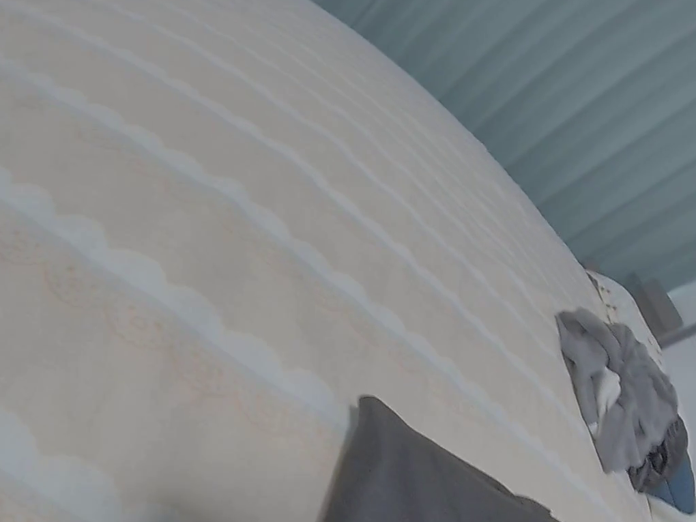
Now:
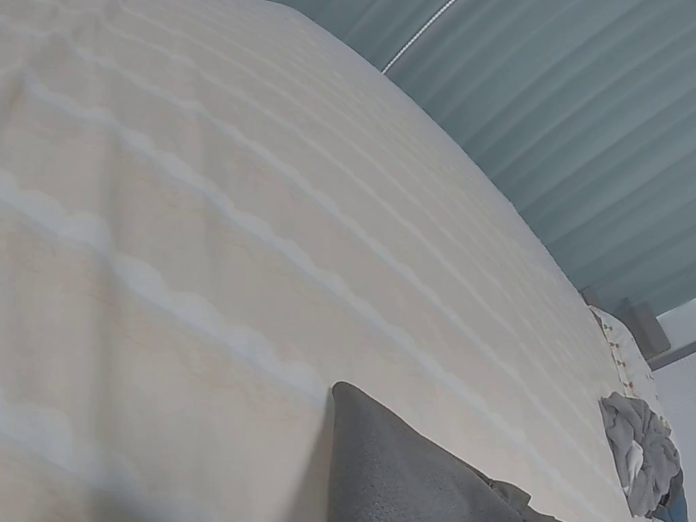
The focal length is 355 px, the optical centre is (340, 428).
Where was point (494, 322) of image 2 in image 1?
[291, 118]
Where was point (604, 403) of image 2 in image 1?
[564, 318]
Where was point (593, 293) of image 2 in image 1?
[596, 263]
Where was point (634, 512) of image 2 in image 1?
[608, 463]
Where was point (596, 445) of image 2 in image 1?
[529, 342]
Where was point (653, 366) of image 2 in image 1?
[662, 345]
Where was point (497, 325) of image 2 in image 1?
[298, 121]
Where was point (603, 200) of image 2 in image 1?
[599, 156]
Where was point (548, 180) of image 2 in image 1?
[536, 133]
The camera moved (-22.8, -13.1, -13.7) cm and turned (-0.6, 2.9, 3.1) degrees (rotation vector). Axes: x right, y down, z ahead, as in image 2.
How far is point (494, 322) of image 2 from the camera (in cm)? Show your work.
Match in image 1: (291, 118)
Lens distortion: too large to triangulate
Depth ~ 35.4 cm
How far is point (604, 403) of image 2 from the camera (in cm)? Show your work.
Match in image 1: (564, 318)
Lens distortion: too large to triangulate
Depth ~ 59.5 cm
